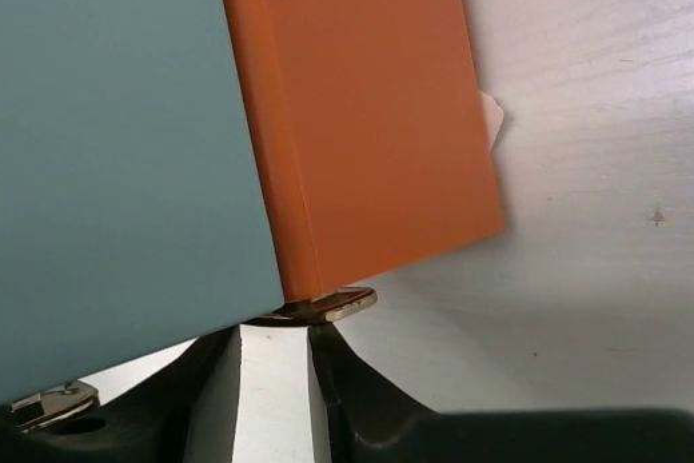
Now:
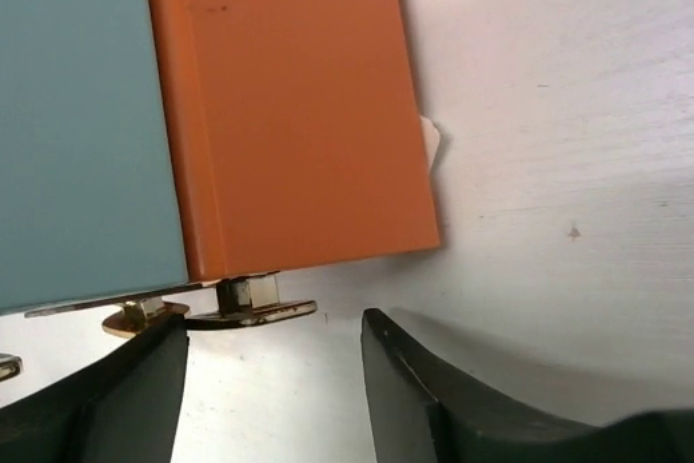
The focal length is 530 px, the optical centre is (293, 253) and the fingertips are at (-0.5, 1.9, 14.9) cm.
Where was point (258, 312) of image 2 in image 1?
[322, 310]
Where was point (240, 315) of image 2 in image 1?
[305, 313]
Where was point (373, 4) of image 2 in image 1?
out of view
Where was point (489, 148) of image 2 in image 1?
[559, 127]
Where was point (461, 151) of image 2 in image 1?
[525, 129]
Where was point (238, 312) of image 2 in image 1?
[302, 310]
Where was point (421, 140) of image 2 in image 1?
[482, 119]
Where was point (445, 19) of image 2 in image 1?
out of view
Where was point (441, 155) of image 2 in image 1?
[502, 133]
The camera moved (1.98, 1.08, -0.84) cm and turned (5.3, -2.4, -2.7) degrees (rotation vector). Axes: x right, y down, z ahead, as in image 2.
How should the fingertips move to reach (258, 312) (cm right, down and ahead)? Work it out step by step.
Match in image 1: (322, 310)
Lens distortion: small
With the camera's turn undone = (322, 310) rotated by (-5.3, 2.4, 2.7) degrees = (341, 362)
Shift in x = 341 - 258 = 83 px
Pixels from centre = 341 - 293 = 48 px
Depth = (focal length * move right - pixels from centre * move ahead) / shift = (530 * 1.98 - 48 * (-0.84)) / 83 = (1049.4 - (-40.32)) / 83 = 1089.72 / 83 = 13.1 cm
Right of the camera = (x - centre x) * depth / focal length = (258 - 293) * 13.1 / 530 = -0.9 cm
Down from the camera = (y - centre y) * depth / focal length = (312 - 253) * 13.1 / 530 = 1.5 cm
From the fingertips = (right, down, depth) - fingertips = (-0.9, 1.5, 13.1) - (-0.5, 1.9, 14.9) = (-0.4, -0.4, -1.8) cm
If I closed now, would that point be between the fingertips? maybe
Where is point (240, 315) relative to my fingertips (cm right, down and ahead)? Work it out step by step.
Match in image 1: (305, 313)
Lens distortion: small
With the camera's turn undone = (305, 313) rotated by (-5.3, 2.4, 2.7) degrees = (324, 365)
Shift in x = 324 - 240 = 84 px
Pixels from centre = 324 - 293 = 31 px
Depth = (focal length * move right - pixels from centre * move ahead) / shift = (530 * 1.98 - 31 * (-0.84)) / 84 = (1049.4 - (-26.04)) / 84 = 1075.44 / 84 = 12.8 cm
Right of the camera = (x - centre x) * depth / focal length = (240 - 293) * 12.8 / 530 = -1.3 cm
Down from the camera = (y - centre y) * depth / focal length = (315 - 253) * 12.8 / 530 = 1.5 cm
From the fingertips = (right, down, depth) - fingertips = (-1.3, 1.5, 12.8) - (-0.5, 1.9, 14.9) = (-0.8, -0.4, -2.1) cm
If I closed now, would that point be between the fingertips? no
